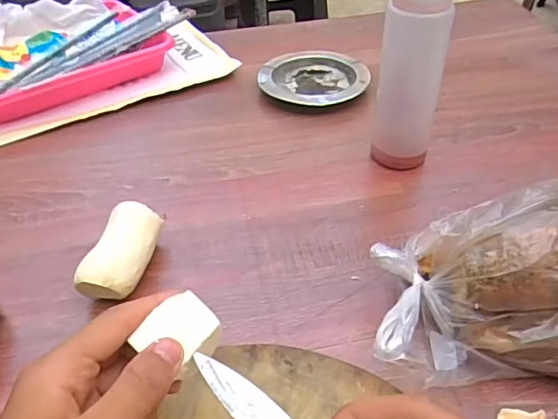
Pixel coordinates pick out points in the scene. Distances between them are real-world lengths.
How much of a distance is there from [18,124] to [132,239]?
250 mm

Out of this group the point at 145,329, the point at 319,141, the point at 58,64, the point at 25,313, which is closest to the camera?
the point at 145,329

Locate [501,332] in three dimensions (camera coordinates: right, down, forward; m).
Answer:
(0.125, 0.069, 0.299)

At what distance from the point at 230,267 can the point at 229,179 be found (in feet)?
0.331

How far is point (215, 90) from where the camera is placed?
559 millimetres

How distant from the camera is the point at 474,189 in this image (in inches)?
17.31

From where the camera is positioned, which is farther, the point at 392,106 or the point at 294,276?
the point at 392,106

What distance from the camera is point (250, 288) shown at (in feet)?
1.201

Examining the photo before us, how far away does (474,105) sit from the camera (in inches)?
20.92

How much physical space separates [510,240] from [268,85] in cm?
32.0

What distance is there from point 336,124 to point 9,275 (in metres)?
0.304

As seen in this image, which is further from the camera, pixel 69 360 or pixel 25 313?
pixel 25 313

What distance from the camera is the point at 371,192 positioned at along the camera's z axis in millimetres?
441

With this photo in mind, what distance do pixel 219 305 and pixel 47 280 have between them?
0.125 meters

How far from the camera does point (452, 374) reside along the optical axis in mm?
296

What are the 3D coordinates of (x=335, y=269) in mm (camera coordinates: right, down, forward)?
(40, 43, 379)

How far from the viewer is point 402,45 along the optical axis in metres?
0.397

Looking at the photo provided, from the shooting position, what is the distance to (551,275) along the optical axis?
28.5 cm

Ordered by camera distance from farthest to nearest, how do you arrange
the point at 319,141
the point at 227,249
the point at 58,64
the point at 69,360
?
the point at 58,64
the point at 319,141
the point at 227,249
the point at 69,360

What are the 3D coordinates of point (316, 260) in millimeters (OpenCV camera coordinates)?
(27, 37, 385)

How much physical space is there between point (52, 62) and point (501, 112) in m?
0.461

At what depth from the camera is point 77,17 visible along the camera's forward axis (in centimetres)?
62.1

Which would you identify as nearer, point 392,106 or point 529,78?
point 392,106
